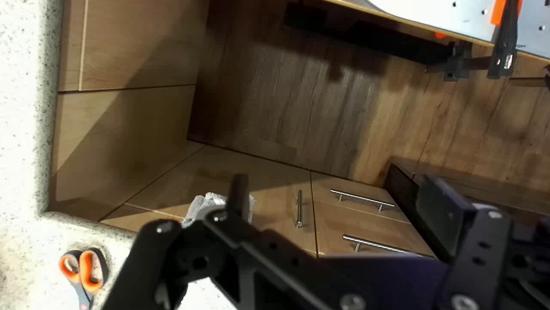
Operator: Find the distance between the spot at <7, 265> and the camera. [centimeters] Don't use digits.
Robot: Fifty-two centimetres
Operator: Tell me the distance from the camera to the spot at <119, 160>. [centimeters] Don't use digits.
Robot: Seventy-five centimetres
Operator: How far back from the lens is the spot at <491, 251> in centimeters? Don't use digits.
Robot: Nine centimetres
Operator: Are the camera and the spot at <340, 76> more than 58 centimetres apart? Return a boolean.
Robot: True
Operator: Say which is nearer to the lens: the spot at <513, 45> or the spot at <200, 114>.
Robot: The spot at <513, 45>
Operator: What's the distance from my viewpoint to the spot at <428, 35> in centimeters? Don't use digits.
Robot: One hundred twelve centimetres
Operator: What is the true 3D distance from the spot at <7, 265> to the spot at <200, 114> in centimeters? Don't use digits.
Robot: Eighty-four centimetres
